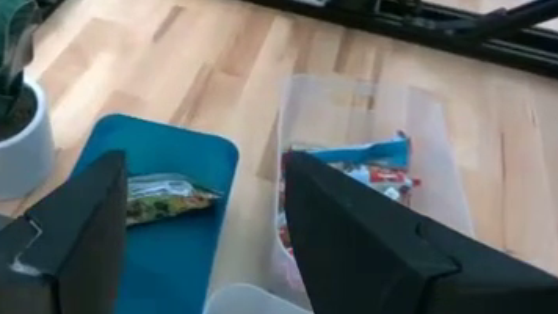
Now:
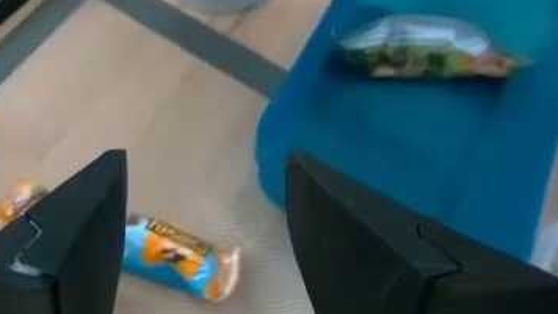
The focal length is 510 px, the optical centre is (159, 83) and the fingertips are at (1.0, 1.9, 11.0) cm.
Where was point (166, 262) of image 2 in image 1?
out of view
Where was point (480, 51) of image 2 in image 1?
[188, 192]
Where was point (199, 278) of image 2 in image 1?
out of view
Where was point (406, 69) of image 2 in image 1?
[144, 216]
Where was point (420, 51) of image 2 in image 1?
[148, 201]
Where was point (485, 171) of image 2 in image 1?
[201, 280]
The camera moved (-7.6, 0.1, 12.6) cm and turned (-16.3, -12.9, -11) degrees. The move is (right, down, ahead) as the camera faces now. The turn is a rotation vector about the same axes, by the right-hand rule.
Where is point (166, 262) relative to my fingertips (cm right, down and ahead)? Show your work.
Same point in image 1: out of view, so can't triangulate
Depth by eye ≈ 25.9 cm
Right of the camera = (x − centre x) × depth / focal length = (166 − 159) × 25.9 / 510 = 0.4 cm
Down from the camera = (y − centre y) × depth / focal length = (262 − 83) × 25.9 / 510 = 9.1 cm
From the fingertips = (right, down, depth) − fingertips = (0.4, 9.1, 25.9) − (1.0, 1.9, 11.0) = (-0.6, 7.2, 14.9) cm
Would the fingertips close on that exact spot? no
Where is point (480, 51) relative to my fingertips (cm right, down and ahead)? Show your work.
Same point in image 1: (188, 192)
Lens distortion: small
Corrected for the turn = (188, 192) rotated by (16.3, 12.9, 11) degrees = (297, 62)
Disparity in x = 297 − 480 = -183 px
Pixels from centre = 297 − 159 = 138 px
Depth = (focal length × move right − pixels from centre × move ahead) / disparity = (510 × (-7.6) − 138 × 12.6) / (-183) = (-3876 − 1738.8) / (-183) = -5614.8 / (-183) = 30.7 cm
Right of the camera ≈ 19.6 cm
Down from the camera ≈ -2.0 cm
From the fingertips = (right, down, depth) − fingertips = (19.6, -2.0, 30.7) − (1.0, 1.9, 11.0) = (18.6, -3.9, 19.7) cm
Would the fingertips close on that exact spot? no
